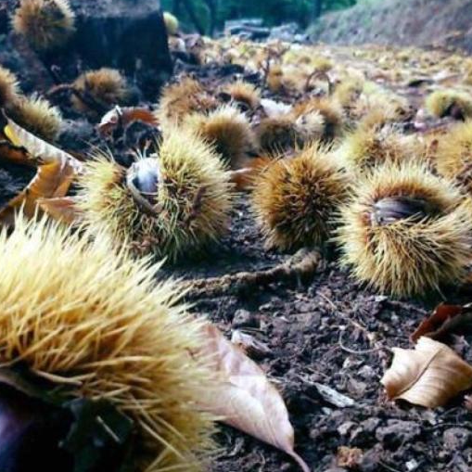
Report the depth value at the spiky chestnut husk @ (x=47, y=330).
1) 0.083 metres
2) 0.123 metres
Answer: 2
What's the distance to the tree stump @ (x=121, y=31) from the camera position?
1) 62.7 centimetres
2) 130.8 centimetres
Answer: 1
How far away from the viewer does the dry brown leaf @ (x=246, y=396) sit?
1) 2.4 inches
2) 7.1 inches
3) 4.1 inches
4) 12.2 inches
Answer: 2
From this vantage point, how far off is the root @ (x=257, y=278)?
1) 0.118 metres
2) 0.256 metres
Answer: 2
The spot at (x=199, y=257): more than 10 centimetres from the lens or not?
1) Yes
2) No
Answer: 1
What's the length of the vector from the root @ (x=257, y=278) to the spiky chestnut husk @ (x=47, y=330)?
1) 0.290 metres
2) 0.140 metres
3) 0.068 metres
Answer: 2
